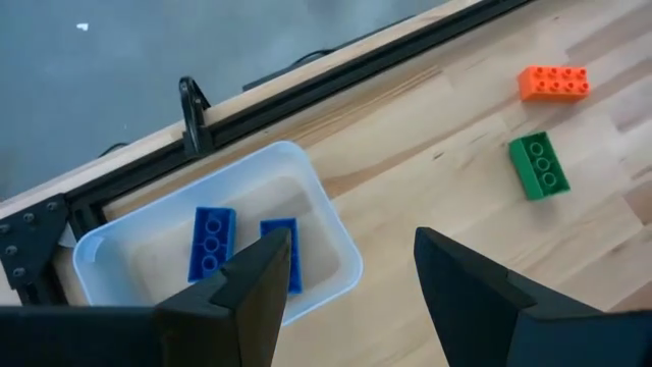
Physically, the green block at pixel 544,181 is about 0.063 m in length.
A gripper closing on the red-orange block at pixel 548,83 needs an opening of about 0.037 m.
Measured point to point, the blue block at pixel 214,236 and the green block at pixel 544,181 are 0.317 m apart.
